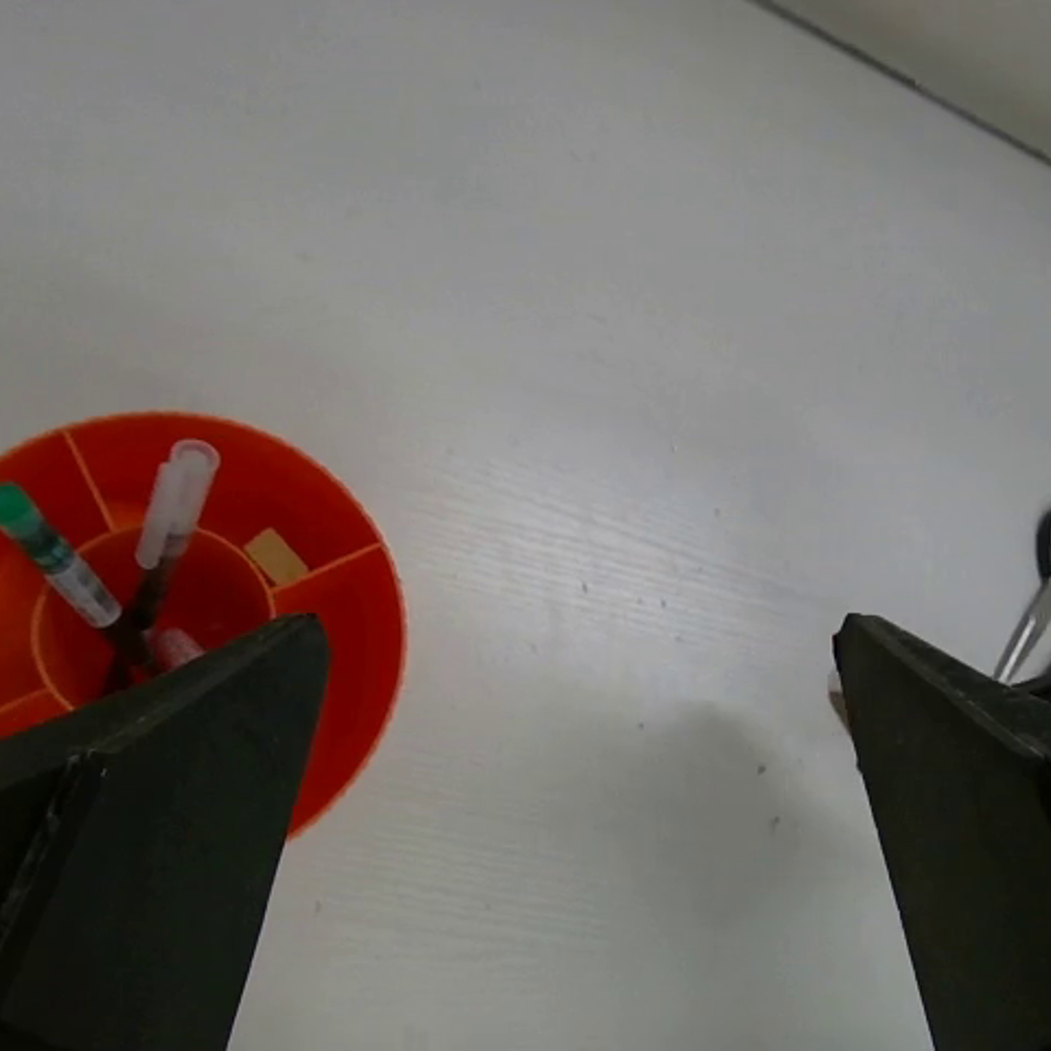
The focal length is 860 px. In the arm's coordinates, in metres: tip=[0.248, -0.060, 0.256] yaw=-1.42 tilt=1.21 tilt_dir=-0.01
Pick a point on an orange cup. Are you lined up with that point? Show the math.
Orange cup: pixel (3, 657)
Where the gripper would land if it went straight down: (381, 728)
Offset right in the image ≈ -0.130 m
Offset up in the image ≈ 0.016 m
Image right, in the arm's axes = (cos(yaw), sin(yaw)) = (cos(-1.42), sin(-1.42)) = (0.150, -0.989)
Image up, in the arm's axes = (-sin(yaw), cos(yaw)) = (0.989, 0.150)
Move = offset right * image right + offset up * image up = -0.130 * (0.150, -0.989) + 0.016 * (0.989, 0.150) = (-0.004, 0.131) m
New position = tip + move = (0.248, -0.060) + (-0.004, 0.131) = (0.244, 0.071) m
Distance to move = sqrt((-0.004)^2 + 0.131^2) = 0.131 m
Lined up (within 0.02 m)? 0.131 >= 0.02, so no
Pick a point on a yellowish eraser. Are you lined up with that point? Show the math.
Yellowish eraser: pixel (270, 546)
Where the gripper would land if it went straight down: (381, 728)
Offset right in the image ≈ -0.053 m
Offset up in the image ≈ 0.060 m
Image right, in the arm's axes = (cos(yaw), sin(yaw)) = (cos(-1.42), sin(-1.42)) = (0.150, -0.989)
Image up, in the arm's axes = (-sin(yaw), cos(yaw)) = (0.989, 0.150)
Move = offset right * image right + offset up * image up = -0.053 * (0.150, -0.989) + 0.060 * (0.989, 0.150) = (0.051, 0.061) m
New position = tip + move = (0.248, -0.060) + (0.051, 0.061) = (0.299, 0.001) m
Distance to move = sqrt(0.051^2 + 0.061^2) = 0.080 m
Lined up (within 0.02 m)? 0.080 >= 0.02, so no
